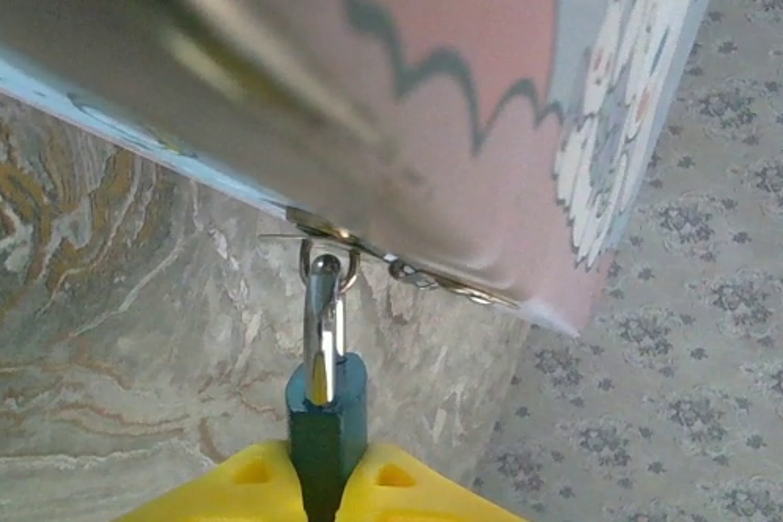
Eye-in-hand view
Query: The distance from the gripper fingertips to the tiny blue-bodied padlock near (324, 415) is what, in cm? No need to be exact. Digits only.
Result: 2
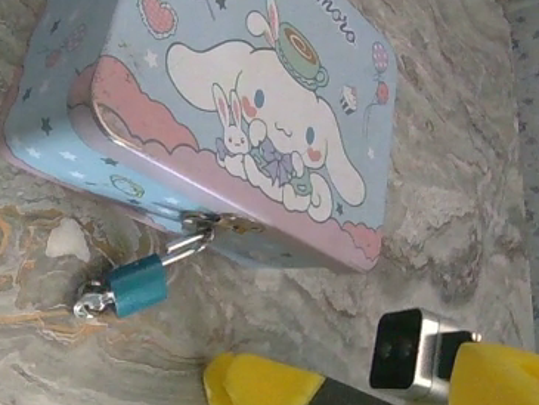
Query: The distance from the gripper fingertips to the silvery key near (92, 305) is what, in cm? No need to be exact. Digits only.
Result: 17
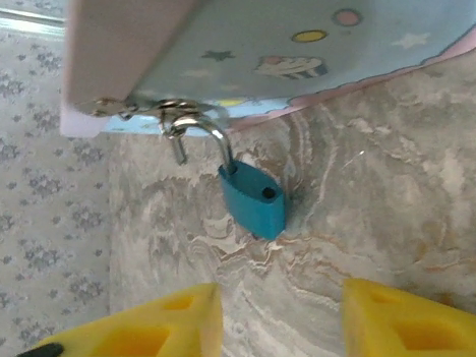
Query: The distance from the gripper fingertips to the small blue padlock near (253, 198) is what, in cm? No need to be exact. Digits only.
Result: 4
